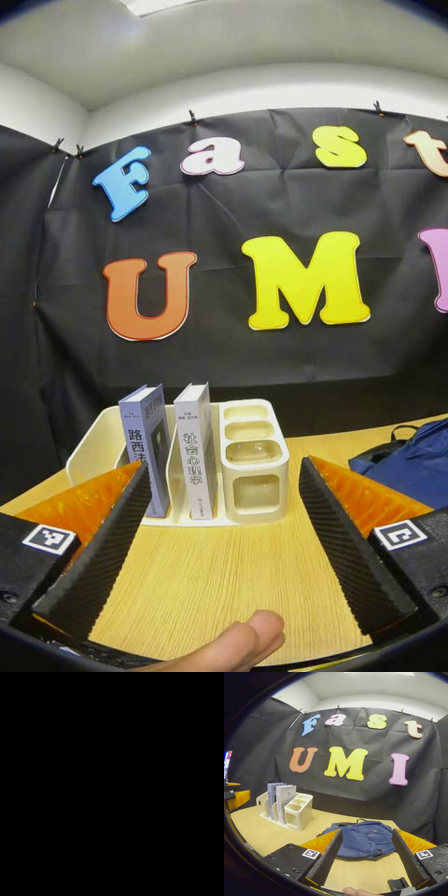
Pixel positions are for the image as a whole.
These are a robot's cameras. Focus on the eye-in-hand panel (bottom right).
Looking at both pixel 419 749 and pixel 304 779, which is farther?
pixel 304 779

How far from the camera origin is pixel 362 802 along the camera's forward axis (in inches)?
30.68

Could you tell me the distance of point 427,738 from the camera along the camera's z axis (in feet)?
1.850

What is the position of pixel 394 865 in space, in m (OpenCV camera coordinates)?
(0.182, 0.340, 0.211)

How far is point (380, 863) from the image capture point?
0.241 m

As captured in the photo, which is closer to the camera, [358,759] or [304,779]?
[358,759]

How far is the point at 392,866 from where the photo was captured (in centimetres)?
20.4

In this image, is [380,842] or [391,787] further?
[391,787]

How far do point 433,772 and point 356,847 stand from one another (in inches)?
33.21

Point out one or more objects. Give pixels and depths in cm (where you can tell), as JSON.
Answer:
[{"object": "bookshelf", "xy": [298, 812], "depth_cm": 44.2}, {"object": "wooden table", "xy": [262, 830]}, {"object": "blue schoolbag", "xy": [364, 838], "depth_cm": 38.0}]

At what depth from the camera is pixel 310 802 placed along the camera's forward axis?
60.1cm

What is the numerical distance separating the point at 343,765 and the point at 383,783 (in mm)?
370

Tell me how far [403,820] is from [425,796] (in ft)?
0.984

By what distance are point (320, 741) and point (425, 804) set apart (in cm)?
117.3

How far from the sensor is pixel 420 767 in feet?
2.037

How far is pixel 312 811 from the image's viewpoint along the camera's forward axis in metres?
0.849

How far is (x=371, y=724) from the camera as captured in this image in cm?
82.2

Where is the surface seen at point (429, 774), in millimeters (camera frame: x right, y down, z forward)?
(728, -114, 569)
